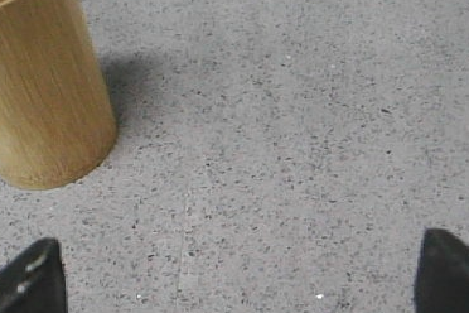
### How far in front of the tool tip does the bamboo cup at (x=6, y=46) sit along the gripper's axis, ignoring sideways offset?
Estimated 17.8 centimeters.

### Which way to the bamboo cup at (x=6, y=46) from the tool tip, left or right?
Looks like left.

